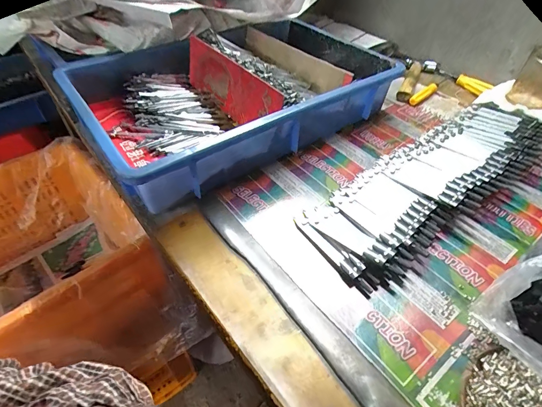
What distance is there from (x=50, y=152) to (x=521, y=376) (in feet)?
2.436

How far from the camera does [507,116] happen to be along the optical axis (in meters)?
0.492

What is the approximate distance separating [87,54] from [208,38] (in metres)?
0.183

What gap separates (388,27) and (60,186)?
768 millimetres

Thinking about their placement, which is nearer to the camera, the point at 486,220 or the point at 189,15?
the point at 486,220

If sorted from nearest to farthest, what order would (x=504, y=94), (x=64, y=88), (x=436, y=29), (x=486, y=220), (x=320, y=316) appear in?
1. (x=320, y=316)
2. (x=486, y=220)
3. (x=64, y=88)
4. (x=504, y=94)
5. (x=436, y=29)

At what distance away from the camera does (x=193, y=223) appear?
36.8cm

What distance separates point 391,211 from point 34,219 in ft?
2.269

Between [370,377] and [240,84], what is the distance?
381 mm

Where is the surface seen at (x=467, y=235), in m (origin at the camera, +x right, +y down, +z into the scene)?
(0.218, 0.035, 0.362)

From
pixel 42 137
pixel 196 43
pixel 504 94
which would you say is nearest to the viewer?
pixel 196 43

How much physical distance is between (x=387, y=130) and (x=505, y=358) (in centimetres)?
34.0

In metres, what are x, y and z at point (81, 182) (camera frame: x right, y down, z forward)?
(-0.397, -0.043, 0.684)

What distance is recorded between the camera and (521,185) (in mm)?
419

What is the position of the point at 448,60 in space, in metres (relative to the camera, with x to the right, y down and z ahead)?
(0.339, -0.273, 0.625)

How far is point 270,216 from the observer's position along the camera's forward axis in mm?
377

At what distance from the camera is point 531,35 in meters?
0.515

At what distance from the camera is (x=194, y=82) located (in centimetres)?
53.7

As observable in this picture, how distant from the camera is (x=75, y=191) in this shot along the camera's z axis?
2.341ft

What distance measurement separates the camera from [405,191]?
0.385 metres

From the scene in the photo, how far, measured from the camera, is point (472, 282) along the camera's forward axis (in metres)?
0.323

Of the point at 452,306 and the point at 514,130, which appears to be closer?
the point at 452,306

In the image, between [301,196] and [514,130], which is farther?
[514,130]
